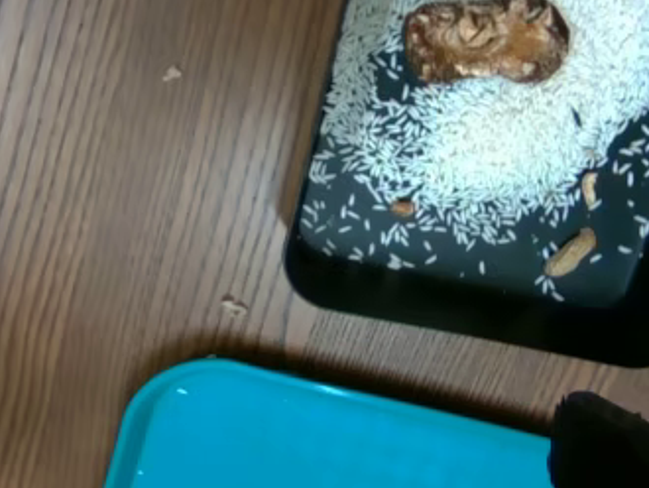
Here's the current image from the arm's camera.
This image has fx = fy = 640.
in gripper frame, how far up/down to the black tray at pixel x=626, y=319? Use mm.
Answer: The gripper should go 119 mm down.
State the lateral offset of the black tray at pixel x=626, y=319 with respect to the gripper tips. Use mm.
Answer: I'd say 183 mm to the right.
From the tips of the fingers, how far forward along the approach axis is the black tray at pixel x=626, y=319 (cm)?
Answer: 17.9 cm from the fingertips.
